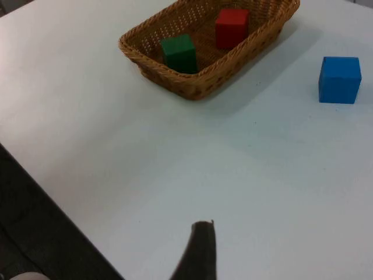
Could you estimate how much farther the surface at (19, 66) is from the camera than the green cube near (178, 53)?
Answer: about 138 mm
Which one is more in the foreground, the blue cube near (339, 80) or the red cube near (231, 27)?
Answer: the blue cube
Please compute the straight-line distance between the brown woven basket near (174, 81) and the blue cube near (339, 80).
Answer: about 235 mm
